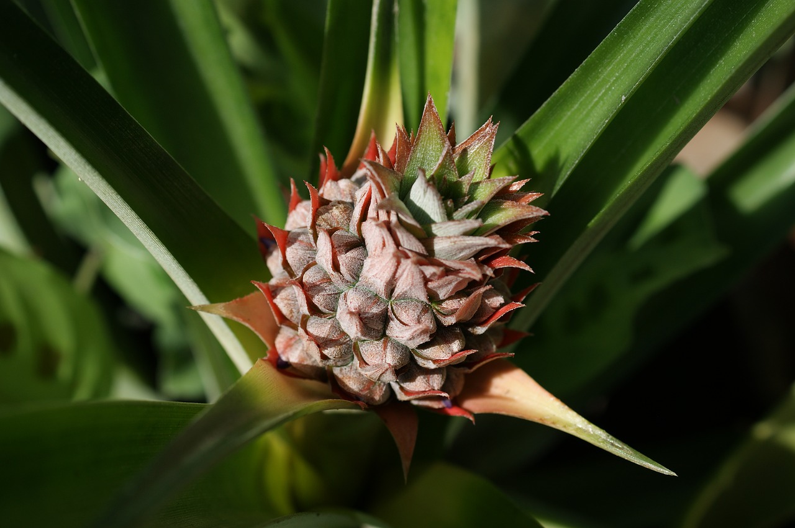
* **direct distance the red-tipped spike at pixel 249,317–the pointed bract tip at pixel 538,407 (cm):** 8
